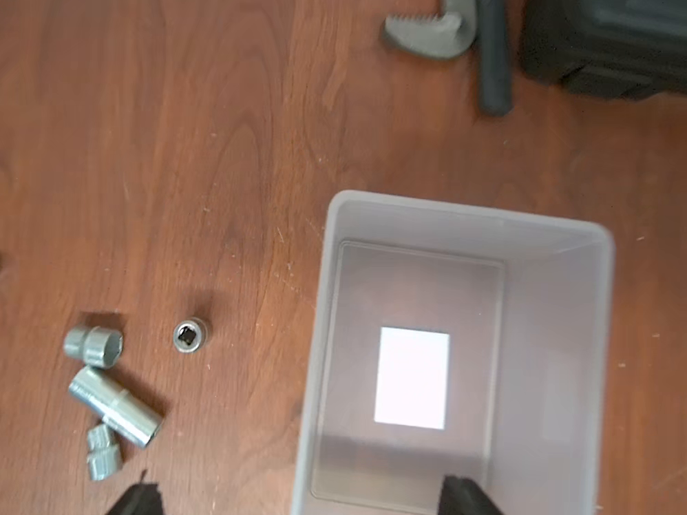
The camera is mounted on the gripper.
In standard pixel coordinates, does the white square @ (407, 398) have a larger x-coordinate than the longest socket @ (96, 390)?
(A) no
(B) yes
B
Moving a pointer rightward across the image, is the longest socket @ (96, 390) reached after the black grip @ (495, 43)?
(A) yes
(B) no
B
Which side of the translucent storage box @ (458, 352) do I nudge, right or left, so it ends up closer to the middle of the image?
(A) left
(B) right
B
